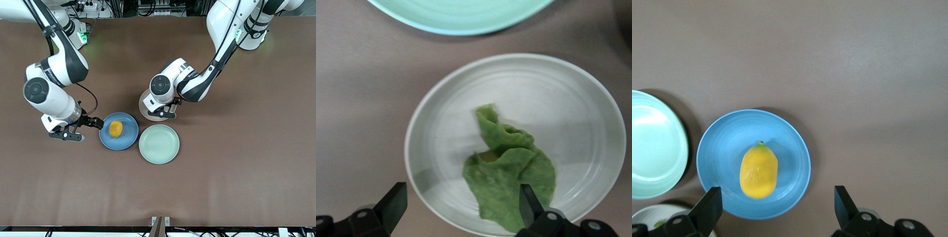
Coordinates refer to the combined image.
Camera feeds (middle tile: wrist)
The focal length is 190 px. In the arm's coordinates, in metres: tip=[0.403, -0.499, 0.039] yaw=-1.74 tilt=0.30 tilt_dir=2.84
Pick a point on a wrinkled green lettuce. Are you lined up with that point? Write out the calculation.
Wrinkled green lettuce: pixel (508, 170)
Where the gripper would land: (466, 167)
Offset right in the image ≈ 0.042 m
Offset up in the image ≈ 0.006 m
Image right, in the arm's axes = (cos(yaw), sin(yaw)) = (cos(-1.74), sin(-1.74)) = (-0.168, -0.986)
Image up, in the arm's axes = (-sin(yaw), cos(yaw)) = (0.986, -0.168)
Move = offset right × image right + offset up × image up = 0.042 × (-0.168, -0.986) + 0.006 × (0.986, -0.168) = (-0.001, -0.042) m
Goal = tip + move = (0.403, -0.499) + (-0.001, -0.042) = (0.402, -0.541) m
Length of the move = √((-0.001)² + (-0.042)²) = 0.042 m
Lined up (within 0.02 m)? 0.042 ≥ 0.02, so no
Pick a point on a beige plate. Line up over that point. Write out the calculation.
Beige plate: pixel (562, 108)
Where the gripper would land: (466, 167)
Offset right in the image ≈ 0.089 m
Offset up in the image ≈ 0.064 m
Image right, in the arm's axes = (cos(yaw), sin(yaw)) = (cos(-1.74), sin(-1.74)) = (-0.168, -0.986)
Image up, in the arm's axes = (-sin(yaw), cos(yaw)) = (0.986, -0.168)
Move = offset right × image right + offset up × image up = 0.089 × (-0.168, -0.986) + 0.064 × (0.986, -0.168) = (0.048, -0.099) m
Goal = tip + move = (0.403, -0.499) + (0.048, -0.099) = (0.451, -0.598) m
Length of the move = √(0.048² + (-0.099)²) = 0.110 m
Lined up before moving (within 0.02 m)? 0.110 ≥ 0.02, so no
